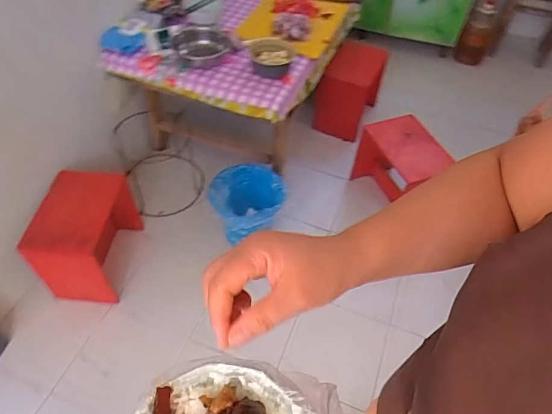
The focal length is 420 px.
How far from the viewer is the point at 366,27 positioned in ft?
8.330

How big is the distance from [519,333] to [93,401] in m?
1.324

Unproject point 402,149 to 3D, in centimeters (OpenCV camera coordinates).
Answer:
(47.0, -21.3, 156.2)

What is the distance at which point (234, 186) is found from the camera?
159.1 centimetres

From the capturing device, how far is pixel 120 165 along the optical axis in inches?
66.46

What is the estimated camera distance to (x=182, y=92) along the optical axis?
1.411 m

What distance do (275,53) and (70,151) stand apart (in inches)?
31.67

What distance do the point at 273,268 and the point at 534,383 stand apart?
0.171 meters

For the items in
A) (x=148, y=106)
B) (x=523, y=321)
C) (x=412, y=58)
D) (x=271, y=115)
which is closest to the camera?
(x=523, y=321)

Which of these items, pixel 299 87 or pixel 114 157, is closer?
pixel 299 87

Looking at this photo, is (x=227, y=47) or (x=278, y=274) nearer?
(x=278, y=274)

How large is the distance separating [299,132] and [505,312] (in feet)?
5.587

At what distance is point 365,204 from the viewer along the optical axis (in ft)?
6.088

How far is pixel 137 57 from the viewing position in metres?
1.456

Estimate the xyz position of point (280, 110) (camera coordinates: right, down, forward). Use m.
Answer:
(0.014, -0.306, 1.336)

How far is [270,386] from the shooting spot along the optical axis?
0.345 meters

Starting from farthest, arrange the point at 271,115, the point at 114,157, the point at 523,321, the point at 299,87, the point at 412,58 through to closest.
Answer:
1. the point at 412,58
2. the point at 114,157
3. the point at 299,87
4. the point at 271,115
5. the point at 523,321

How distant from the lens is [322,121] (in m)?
1.940

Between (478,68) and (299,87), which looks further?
(478,68)

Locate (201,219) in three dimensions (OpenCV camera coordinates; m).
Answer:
(-0.273, 0.045, 1.547)

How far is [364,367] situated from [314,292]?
1144 millimetres

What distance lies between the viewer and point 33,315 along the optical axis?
1.422 m

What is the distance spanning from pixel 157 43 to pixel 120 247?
2.476 feet
